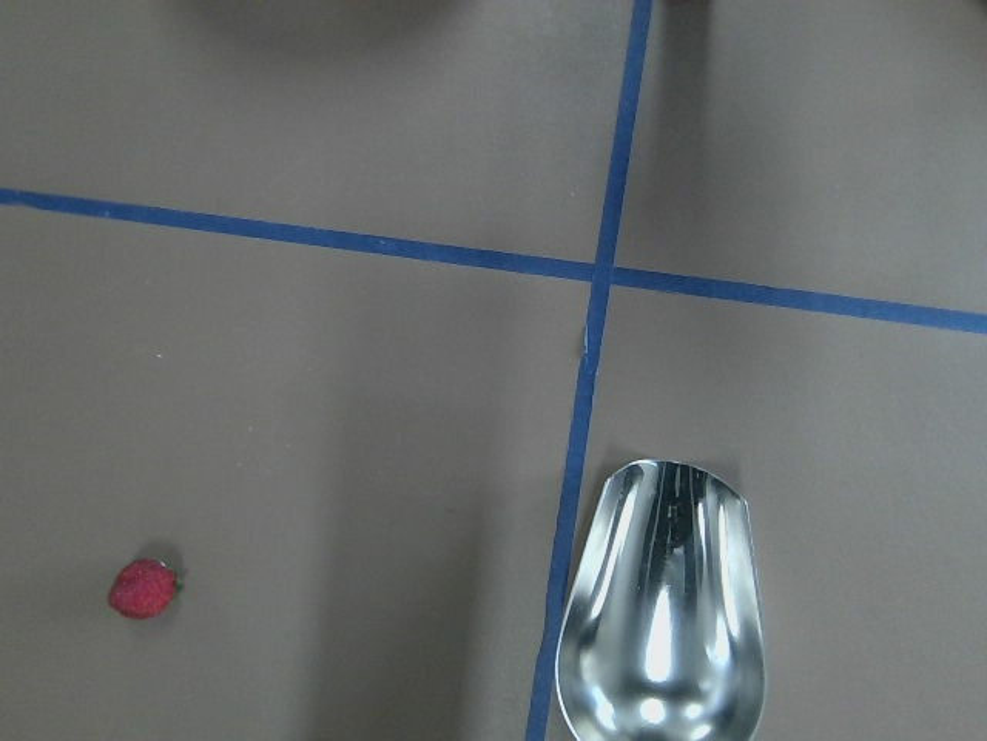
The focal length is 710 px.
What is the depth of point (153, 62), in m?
0.42
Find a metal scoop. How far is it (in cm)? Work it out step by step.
Position in the image: (659, 659)
Edge pixels: (569, 600), (757, 600)
Apparent span = 757 - 569 = 188 px
Physical span ≈ 9.2 cm
Distance from the camera = focal length * physical span / apparent span = 710 * 9.2 / 188 = 34.7 cm
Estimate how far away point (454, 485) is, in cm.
38.5
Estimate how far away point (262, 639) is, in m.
0.39
